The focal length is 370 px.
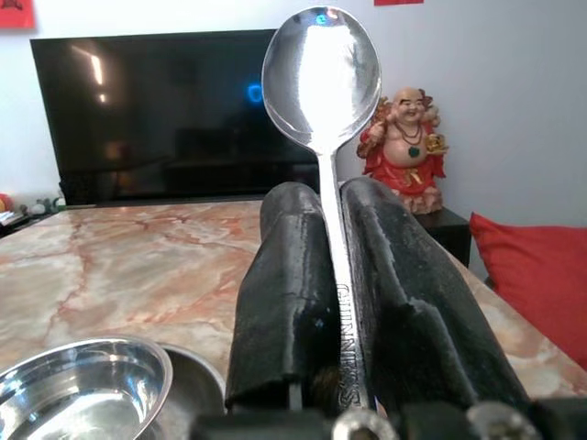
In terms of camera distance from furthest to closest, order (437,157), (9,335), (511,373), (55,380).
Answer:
(437,157) > (9,335) > (55,380) > (511,373)

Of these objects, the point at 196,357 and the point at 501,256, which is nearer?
the point at 196,357

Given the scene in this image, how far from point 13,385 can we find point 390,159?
1.249 m

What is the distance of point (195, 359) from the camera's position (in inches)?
12.29

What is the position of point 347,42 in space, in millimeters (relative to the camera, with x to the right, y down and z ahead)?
(17, -56, 117)

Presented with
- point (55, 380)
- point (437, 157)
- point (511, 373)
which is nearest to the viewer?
point (511, 373)

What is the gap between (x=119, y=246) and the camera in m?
0.708

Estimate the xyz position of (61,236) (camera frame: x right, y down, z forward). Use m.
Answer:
(-0.502, 0.040, 0.794)

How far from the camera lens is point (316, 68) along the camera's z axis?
117 mm

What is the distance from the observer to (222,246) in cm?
67.8

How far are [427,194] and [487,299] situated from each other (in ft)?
3.080

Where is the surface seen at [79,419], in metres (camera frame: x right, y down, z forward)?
(-0.164, 0.155, 0.281)

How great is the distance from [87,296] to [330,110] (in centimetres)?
51.3

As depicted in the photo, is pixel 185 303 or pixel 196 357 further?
pixel 185 303

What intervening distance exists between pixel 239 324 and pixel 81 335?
1.434ft

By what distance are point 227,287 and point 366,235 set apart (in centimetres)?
46.9

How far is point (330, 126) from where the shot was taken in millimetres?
116

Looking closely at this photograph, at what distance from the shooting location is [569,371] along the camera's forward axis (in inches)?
13.08

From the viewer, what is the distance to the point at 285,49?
117 millimetres

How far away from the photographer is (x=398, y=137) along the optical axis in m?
1.329

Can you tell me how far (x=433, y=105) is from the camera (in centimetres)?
138.9

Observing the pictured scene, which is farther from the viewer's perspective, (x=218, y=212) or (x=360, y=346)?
(x=218, y=212)

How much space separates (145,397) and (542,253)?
0.890 meters
